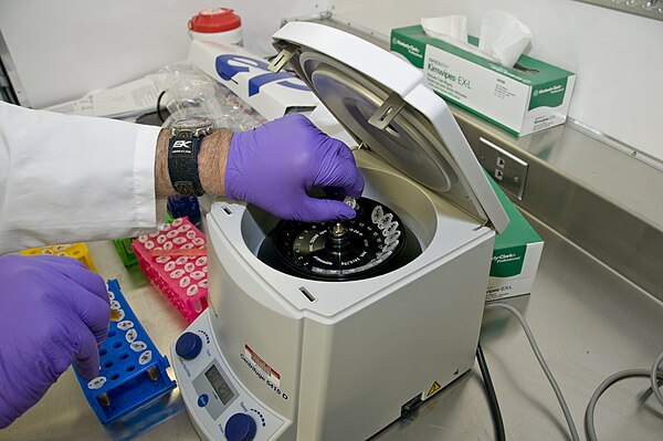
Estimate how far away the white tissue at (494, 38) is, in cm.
122.3
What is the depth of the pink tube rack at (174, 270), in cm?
99.8
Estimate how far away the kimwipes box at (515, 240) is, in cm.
96.0
